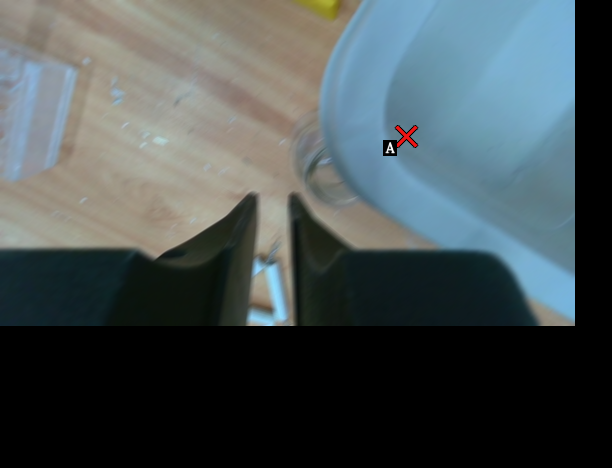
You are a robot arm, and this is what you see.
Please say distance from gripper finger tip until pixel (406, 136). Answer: Looks like 4.6 in.
